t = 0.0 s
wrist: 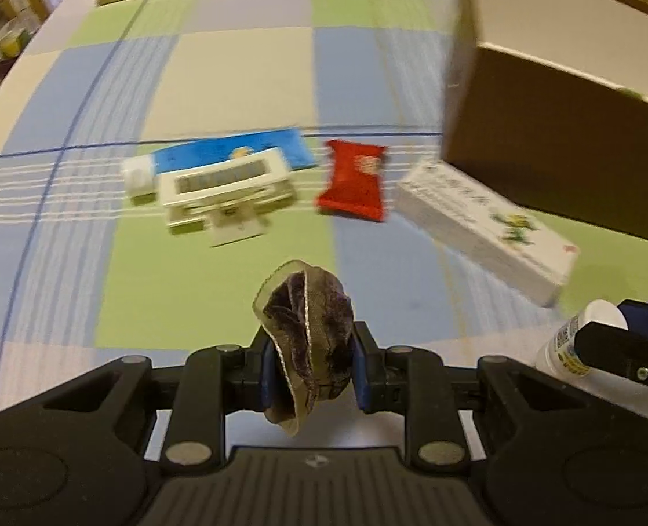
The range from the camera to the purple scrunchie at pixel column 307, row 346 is 129 mm.
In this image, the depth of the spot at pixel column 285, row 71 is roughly 371 mm.
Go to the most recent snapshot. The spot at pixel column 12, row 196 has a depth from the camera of 283 mm.
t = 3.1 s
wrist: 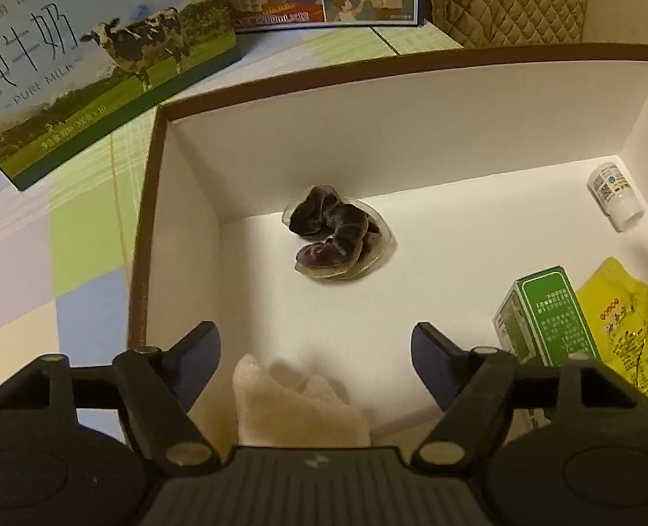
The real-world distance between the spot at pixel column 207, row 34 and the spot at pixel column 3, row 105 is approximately 205 mm.
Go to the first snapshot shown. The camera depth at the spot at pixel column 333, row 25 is 420 mm.
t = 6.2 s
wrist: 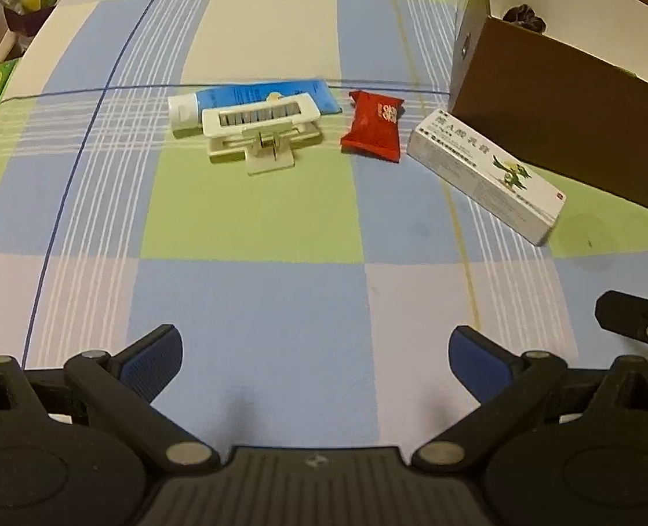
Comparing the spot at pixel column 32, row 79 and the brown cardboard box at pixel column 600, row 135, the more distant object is the spot at pixel column 32, row 79.
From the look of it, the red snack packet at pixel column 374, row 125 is 315 mm from the camera.
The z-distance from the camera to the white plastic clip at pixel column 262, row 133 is 290 mm.
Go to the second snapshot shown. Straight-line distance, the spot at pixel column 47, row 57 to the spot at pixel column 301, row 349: 313 mm.
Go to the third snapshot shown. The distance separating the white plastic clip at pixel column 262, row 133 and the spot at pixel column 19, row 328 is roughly 217 mm.
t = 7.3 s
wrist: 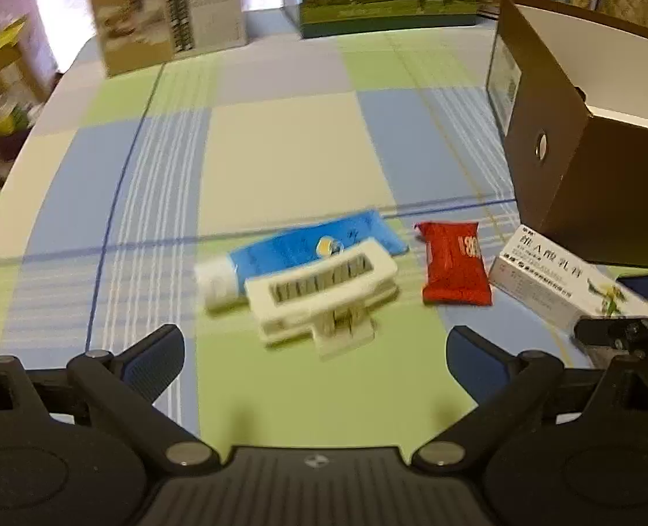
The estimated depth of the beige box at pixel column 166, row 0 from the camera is 401 mm.
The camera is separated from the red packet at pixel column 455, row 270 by 259 mm.
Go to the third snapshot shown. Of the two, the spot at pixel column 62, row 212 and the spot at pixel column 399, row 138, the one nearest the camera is the spot at pixel column 62, row 212.
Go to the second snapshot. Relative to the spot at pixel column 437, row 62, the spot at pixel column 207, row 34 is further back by 148 mm.
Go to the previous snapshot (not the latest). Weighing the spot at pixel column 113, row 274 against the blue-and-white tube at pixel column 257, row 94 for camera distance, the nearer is the spot at pixel column 113, row 274.
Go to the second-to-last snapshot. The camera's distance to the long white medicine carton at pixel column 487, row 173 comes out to 291 mm.
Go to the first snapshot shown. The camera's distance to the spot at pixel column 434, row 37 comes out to 420 mm.
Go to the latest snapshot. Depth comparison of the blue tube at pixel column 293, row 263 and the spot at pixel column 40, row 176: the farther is the spot at pixel column 40, row 176.
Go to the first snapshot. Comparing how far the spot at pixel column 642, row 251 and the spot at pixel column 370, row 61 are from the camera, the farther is the spot at pixel column 370, row 61.
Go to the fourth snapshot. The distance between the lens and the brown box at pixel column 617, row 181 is 218 mm.
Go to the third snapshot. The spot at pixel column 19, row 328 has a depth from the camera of 234 mm.
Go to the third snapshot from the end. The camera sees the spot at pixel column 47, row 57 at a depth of 281 mm.
